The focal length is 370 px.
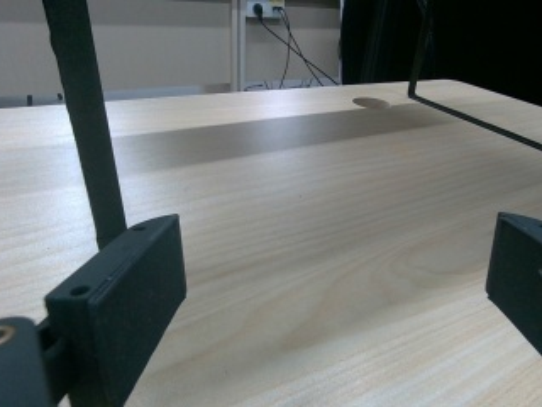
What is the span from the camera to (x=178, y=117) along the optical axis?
16.62 inches

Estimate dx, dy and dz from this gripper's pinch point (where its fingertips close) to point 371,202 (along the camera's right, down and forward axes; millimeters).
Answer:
(56, -7, 164)

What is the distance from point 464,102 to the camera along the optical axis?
57.3cm

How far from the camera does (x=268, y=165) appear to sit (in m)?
0.33

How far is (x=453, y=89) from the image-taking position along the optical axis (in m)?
0.65

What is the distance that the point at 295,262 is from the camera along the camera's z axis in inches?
8.35

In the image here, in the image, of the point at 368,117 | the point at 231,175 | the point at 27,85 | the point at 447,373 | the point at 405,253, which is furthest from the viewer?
the point at 27,85

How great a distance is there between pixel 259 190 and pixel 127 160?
127mm

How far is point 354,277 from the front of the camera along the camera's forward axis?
7.94 inches

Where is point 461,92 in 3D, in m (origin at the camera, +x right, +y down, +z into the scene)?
(0.343, -0.200, 0.629)

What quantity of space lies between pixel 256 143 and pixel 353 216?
151mm

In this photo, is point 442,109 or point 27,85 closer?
point 442,109

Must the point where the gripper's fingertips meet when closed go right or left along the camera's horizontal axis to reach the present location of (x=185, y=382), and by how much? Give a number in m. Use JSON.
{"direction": "left", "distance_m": 0.054}

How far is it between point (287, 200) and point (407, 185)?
11.0 cm

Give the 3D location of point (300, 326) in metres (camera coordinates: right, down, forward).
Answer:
(0.014, 0.057, 0.170)

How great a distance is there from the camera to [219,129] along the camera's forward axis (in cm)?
39.4

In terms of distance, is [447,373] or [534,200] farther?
[534,200]

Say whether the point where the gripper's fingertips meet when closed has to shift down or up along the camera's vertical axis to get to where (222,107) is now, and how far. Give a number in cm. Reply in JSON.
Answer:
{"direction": "up", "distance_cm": 12.4}

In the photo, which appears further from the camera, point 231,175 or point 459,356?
point 231,175

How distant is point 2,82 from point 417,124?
1.32 metres

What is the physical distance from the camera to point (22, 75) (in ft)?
4.07

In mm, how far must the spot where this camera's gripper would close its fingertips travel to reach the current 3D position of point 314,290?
90

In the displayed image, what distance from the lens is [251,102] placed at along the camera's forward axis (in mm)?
478

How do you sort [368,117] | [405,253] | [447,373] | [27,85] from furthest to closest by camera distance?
[27,85] > [368,117] > [405,253] > [447,373]

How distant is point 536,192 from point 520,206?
0.04 m

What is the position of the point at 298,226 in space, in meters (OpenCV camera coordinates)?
(0.019, 0.015, 0.243)

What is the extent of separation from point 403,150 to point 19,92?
1332 millimetres
